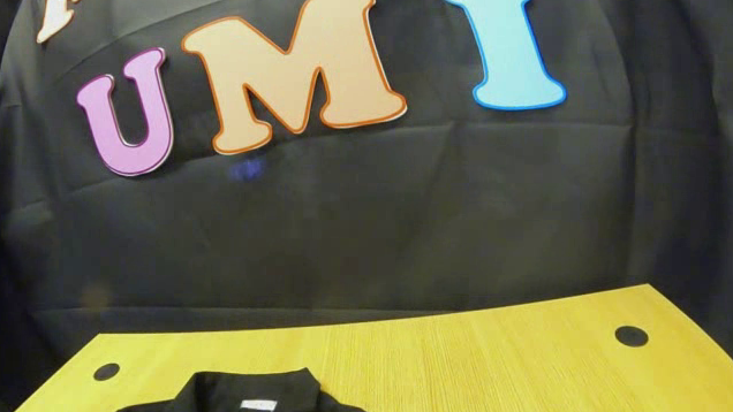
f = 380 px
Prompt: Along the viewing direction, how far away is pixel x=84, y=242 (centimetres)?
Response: 81.2 centimetres

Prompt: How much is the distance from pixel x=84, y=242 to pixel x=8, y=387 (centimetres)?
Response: 65.0 centimetres

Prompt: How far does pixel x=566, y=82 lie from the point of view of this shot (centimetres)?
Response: 58.7 centimetres

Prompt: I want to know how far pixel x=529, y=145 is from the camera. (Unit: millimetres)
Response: 622 millimetres

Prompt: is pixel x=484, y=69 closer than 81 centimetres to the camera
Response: yes

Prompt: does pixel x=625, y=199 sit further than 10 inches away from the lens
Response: yes

